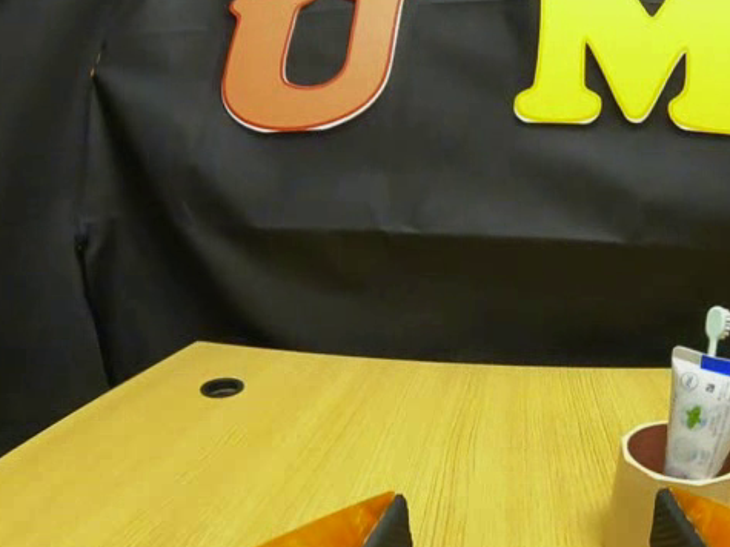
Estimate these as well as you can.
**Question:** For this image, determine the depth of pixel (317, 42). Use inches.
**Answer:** Roughly 24.7 in.

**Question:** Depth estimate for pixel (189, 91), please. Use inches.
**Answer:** Roughly 26.4 in.

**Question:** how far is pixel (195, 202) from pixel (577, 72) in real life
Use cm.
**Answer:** Roughly 55.0 cm.

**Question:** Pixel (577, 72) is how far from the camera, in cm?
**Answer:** Roughly 52.5 cm.

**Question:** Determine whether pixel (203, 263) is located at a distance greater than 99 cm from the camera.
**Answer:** No.

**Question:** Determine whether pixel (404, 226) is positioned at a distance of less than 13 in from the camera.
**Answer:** No.

